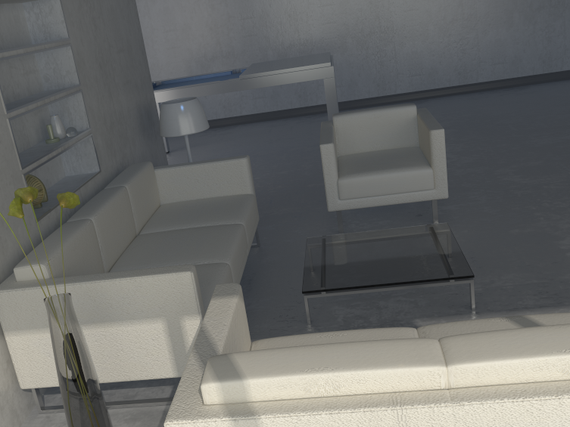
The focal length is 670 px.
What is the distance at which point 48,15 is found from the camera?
362 centimetres

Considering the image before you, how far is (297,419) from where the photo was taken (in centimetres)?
150

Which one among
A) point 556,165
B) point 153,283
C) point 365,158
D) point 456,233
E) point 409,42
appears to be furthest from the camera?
point 409,42

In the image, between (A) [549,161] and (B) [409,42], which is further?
(B) [409,42]

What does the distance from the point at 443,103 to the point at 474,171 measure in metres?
3.09

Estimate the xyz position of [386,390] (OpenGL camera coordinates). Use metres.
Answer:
(0.23, -0.41, -1.54)

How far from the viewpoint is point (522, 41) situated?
8405mm

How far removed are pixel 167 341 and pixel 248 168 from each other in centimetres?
182

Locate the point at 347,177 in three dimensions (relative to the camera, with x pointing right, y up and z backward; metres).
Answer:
(0.39, 0.23, -4.22)

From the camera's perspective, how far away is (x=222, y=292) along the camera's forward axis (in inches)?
86.8

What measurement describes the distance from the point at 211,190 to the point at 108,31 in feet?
4.10

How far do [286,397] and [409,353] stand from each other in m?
0.30

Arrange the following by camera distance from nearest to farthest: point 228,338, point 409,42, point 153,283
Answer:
point 228,338
point 153,283
point 409,42

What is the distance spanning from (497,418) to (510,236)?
8.52 ft

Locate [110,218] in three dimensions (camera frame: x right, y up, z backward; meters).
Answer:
(-0.87, -0.02, -3.29)

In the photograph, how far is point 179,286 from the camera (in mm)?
2450

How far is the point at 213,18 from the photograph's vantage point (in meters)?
8.52

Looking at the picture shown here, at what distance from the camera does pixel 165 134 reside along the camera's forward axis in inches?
179

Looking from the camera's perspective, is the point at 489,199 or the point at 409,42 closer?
the point at 489,199

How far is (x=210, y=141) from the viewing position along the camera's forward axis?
8060mm

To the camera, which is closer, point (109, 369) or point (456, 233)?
point (109, 369)

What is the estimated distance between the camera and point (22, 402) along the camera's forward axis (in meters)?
2.70

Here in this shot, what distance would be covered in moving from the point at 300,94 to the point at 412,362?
7451 mm
